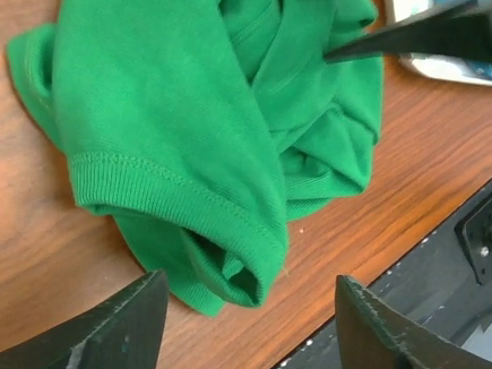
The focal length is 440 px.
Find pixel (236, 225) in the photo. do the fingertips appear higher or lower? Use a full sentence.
In the photo, the fingertips appear lower than pixel (236, 225).
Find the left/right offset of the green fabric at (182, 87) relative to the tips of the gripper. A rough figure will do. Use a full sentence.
In the left-right direction, the green fabric is displaced from the claw by 3 centimetres to the left.
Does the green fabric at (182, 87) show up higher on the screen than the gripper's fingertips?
Yes.
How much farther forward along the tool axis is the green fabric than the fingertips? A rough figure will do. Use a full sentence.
Along the tool axis, the green fabric sits beyond the tool tip by 10 centimetres.
